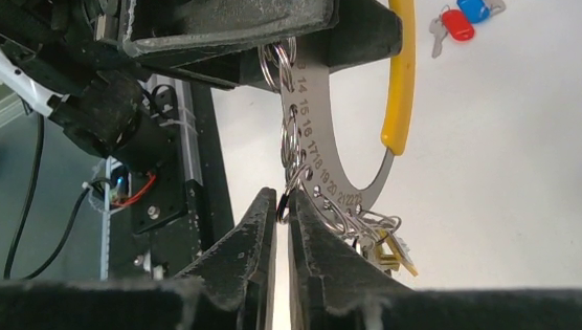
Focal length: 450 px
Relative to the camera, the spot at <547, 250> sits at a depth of 32 cm.
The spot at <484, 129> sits 39 cm from the camera.
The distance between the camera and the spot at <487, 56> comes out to 42 cm.
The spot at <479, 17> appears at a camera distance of 44 cm.
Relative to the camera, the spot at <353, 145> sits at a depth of 44 cm.
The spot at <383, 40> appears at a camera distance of 15 cm.
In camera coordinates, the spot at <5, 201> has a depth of 65 cm.
